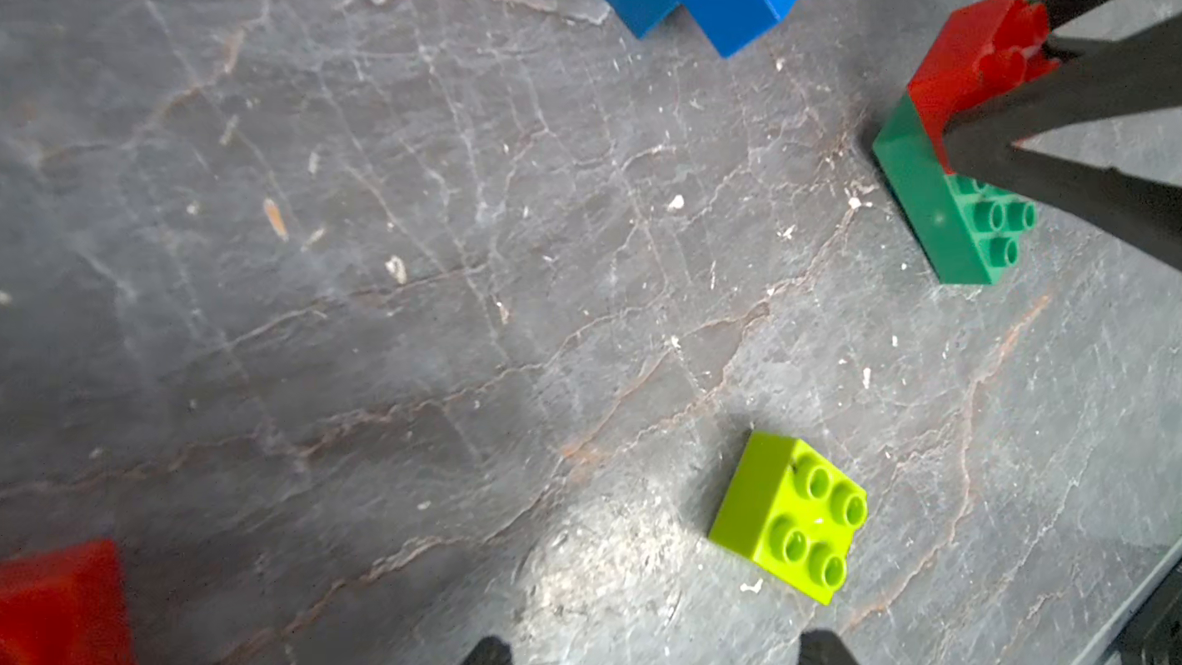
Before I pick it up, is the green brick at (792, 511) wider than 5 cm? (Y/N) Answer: N.
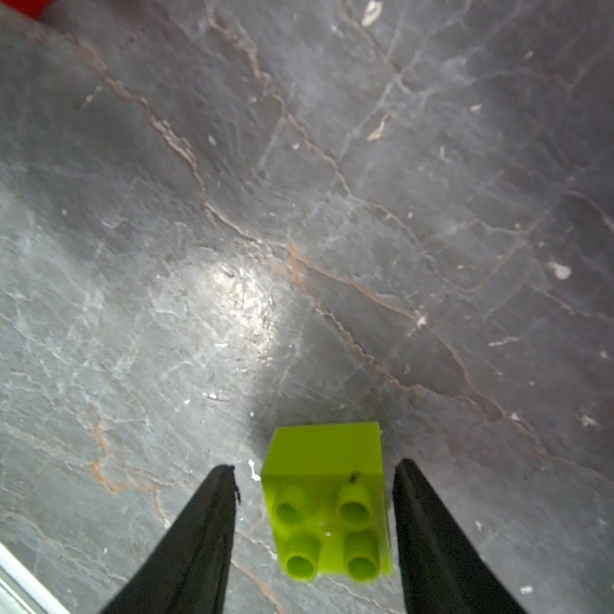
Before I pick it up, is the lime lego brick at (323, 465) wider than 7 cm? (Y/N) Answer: N.
